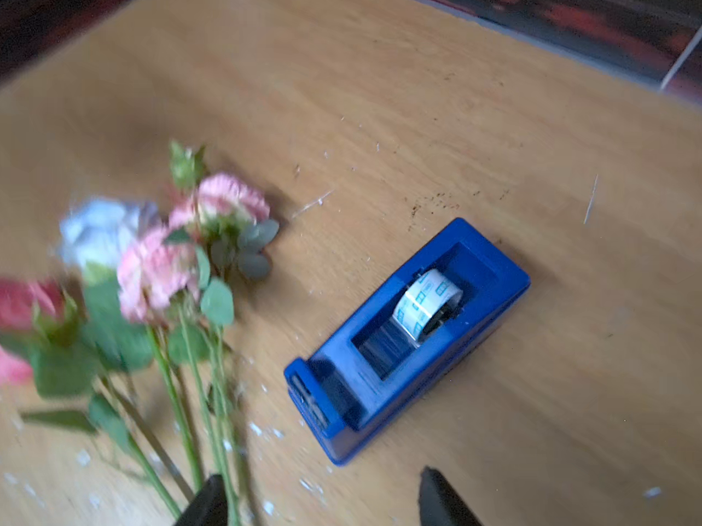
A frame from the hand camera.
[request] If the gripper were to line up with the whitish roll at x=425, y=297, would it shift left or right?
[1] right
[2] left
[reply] [1]
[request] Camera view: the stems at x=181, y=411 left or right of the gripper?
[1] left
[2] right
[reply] [1]
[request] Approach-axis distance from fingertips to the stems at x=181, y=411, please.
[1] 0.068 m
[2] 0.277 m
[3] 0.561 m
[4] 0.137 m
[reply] [4]
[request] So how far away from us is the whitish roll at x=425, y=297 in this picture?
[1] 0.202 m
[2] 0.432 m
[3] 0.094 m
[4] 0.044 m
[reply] [1]
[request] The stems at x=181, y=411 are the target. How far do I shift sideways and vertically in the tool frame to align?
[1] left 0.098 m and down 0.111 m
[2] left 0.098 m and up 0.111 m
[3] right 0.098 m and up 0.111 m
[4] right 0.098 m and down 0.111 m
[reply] [1]
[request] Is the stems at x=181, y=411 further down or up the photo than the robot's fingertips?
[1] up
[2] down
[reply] [1]
